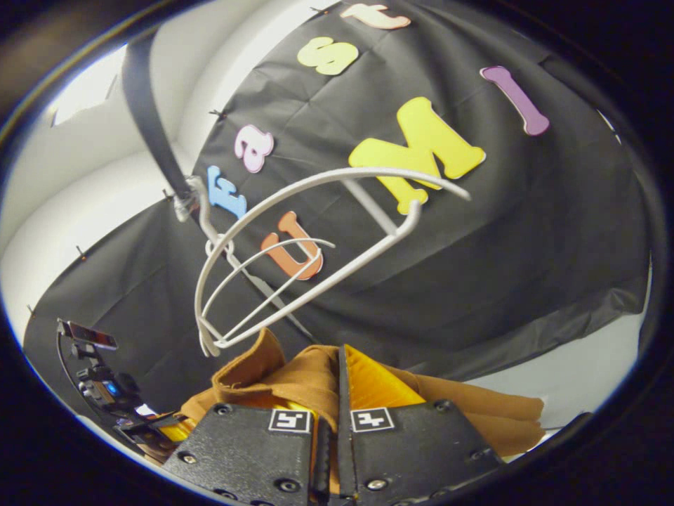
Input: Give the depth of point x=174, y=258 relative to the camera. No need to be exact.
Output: 0.91 m.
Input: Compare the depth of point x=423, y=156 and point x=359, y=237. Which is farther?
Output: Point x=359, y=237.
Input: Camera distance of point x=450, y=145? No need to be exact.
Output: 0.54 m.
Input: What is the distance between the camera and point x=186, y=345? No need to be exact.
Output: 0.97 m.
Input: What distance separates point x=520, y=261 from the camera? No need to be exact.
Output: 0.63 m.
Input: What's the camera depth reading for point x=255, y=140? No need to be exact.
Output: 0.79 m.
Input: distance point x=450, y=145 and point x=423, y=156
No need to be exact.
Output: 0.10 m.
